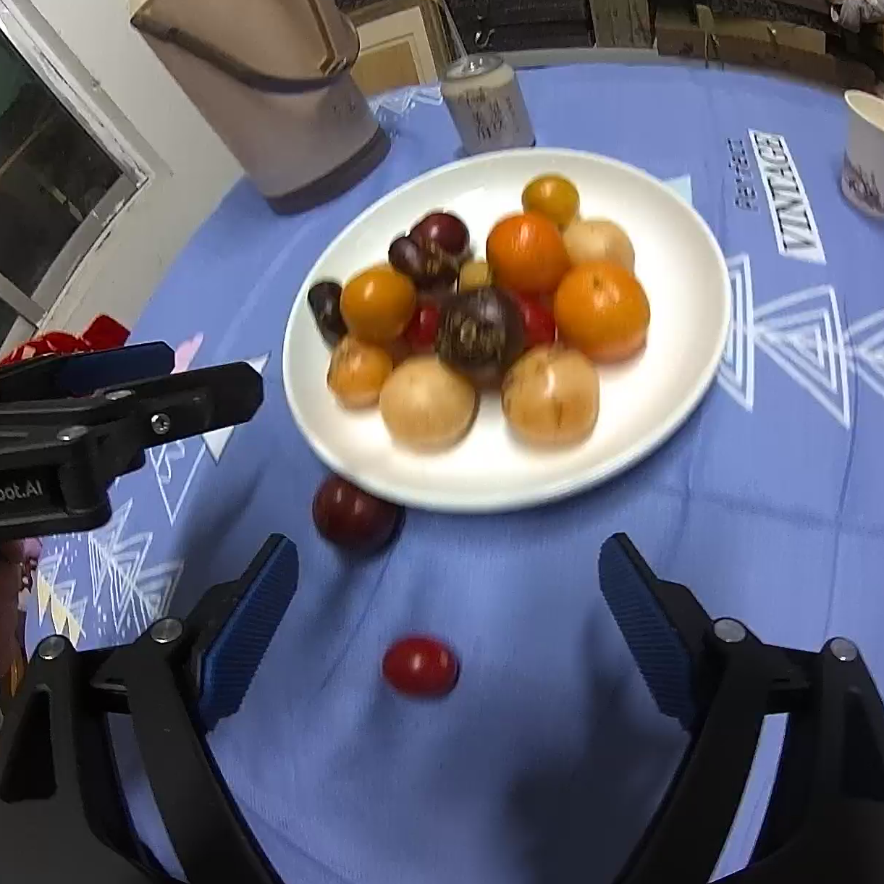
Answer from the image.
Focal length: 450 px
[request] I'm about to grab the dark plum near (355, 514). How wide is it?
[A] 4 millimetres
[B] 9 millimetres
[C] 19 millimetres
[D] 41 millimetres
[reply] [D] 41 millimetres
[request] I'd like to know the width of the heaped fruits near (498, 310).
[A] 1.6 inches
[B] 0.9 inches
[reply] [A] 1.6 inches
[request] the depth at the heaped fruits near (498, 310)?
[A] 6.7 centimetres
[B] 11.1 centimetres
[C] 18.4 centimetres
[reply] [C] 18.4 centimetres
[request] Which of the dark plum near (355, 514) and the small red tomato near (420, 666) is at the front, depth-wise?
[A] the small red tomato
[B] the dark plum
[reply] [A] the small red tomato
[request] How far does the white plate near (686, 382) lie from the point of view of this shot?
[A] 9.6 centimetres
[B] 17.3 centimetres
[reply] [B] 17.3 centimetres
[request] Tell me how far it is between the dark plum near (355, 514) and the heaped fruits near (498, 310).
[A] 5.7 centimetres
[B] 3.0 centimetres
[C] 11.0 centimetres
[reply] [C] 11.0 centimetres
